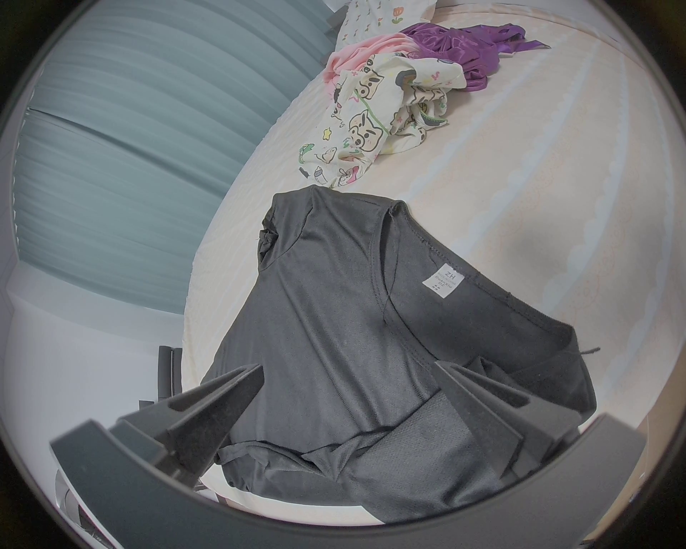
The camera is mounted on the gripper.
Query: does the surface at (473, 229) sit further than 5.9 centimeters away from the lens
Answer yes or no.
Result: Yes
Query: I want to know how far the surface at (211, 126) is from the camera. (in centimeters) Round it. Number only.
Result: 88
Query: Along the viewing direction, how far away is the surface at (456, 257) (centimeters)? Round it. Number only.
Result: 13
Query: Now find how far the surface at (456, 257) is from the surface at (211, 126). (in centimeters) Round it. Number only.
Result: 159
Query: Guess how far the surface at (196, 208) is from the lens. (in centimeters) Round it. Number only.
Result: 123
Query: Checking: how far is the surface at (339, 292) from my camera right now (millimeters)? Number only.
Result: 195
